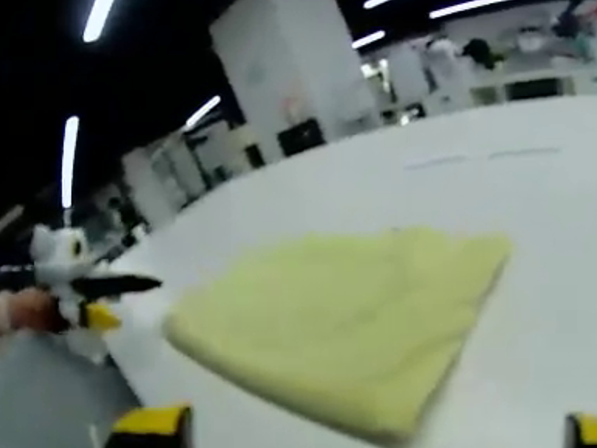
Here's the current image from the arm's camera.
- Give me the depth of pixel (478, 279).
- 21.5 centimeters
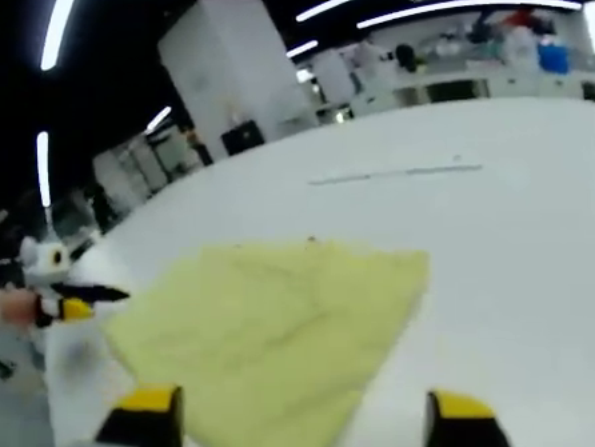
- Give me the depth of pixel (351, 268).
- 23.2 centimeters
